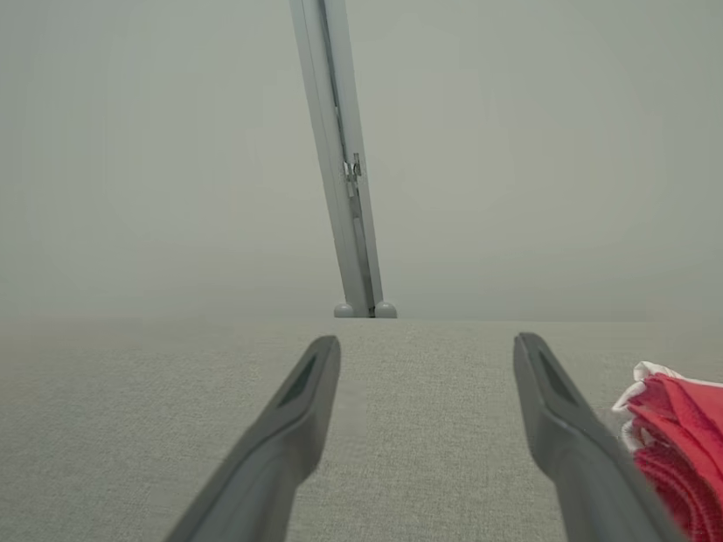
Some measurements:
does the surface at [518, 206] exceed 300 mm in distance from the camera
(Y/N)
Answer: Y
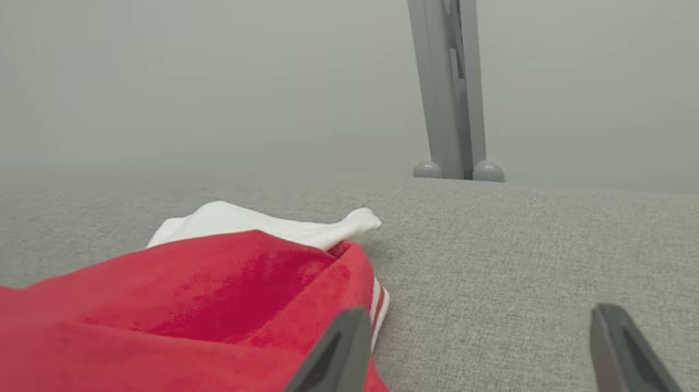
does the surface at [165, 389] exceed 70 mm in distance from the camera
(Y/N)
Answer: Y
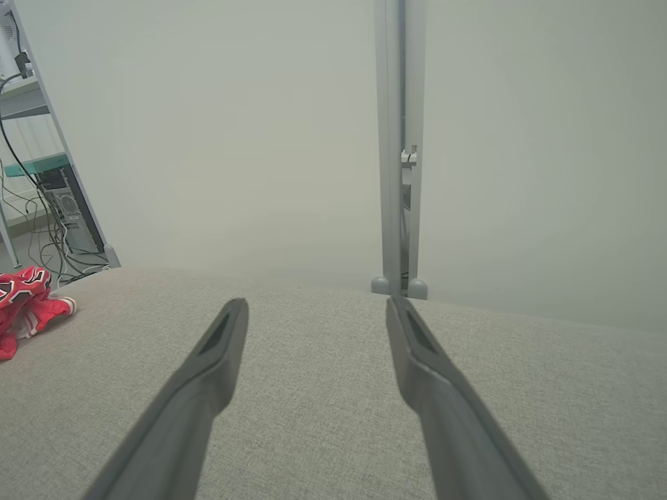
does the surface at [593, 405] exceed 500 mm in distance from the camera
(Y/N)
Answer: N
